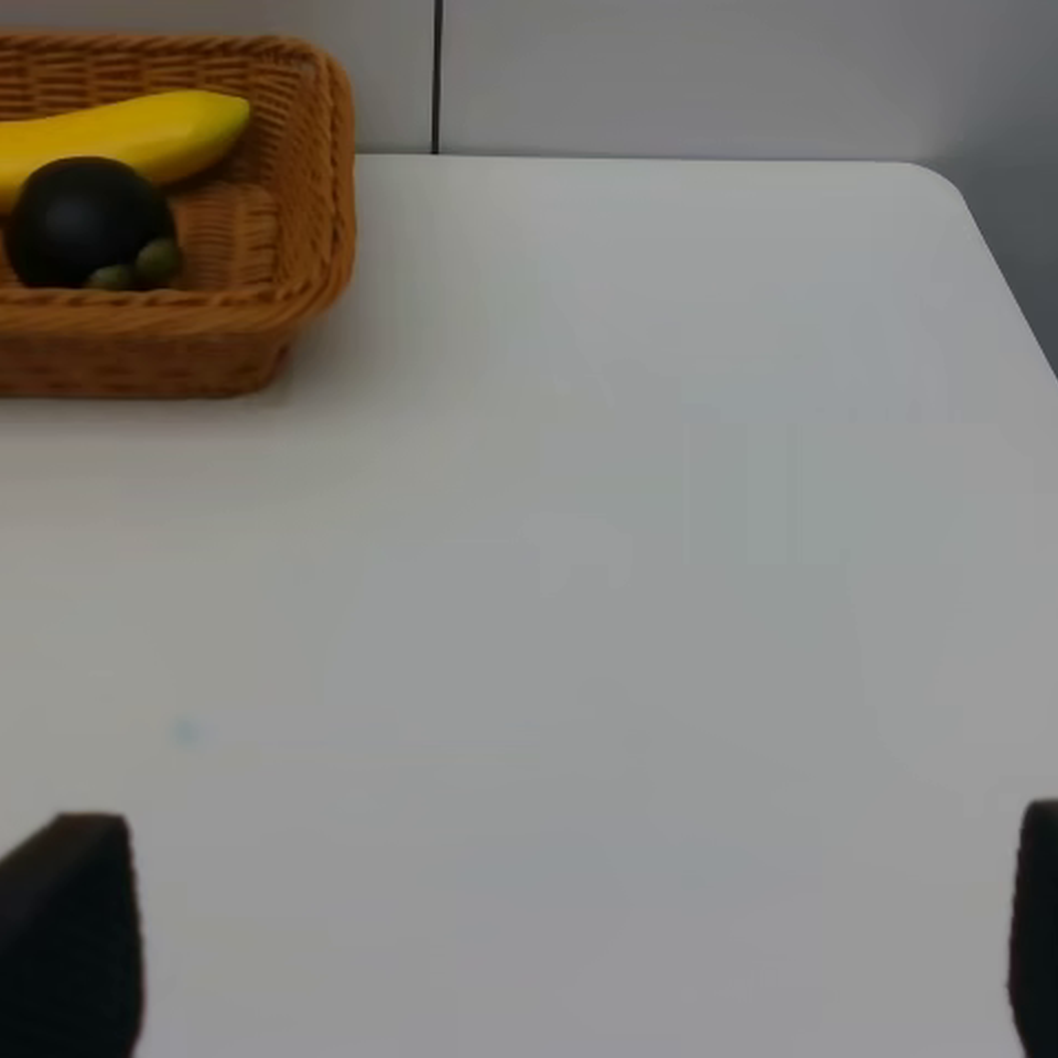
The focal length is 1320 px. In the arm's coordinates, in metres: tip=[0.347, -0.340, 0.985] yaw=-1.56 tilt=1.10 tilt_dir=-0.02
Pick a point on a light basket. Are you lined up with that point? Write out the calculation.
Light basket: pixel (100, 353)
Spot straight below the gripper: below the picture
Offset right in the picture: about -0.149 m
Offset up in the picture: about 0.315 m
Picture right, in the arm's axes = (cos(yaw), sin(yaw)) = (cos(-1.56), sin(-1.56)) = (0.011, -1.000)
Picture up, in the arm's axes = (-sin(yaw), cos(yaw)) = (1.000, 0.011)
Move = offset right * picture right + offset up * picture up = -0.149 * (0.011, -1.000) + 0.315 * (1.000, 0.011) = (0.313, 0.152) m
Goal = tip + move = (0.347, -0.340) + (0.313, 0.152) = (0.660, -0.188) m
Distance to move = sqrt(0.313^2 + 0.152^2) = 0.348 m
Lined up (within 0.02 m)? 0.348 >= 0.02, so no
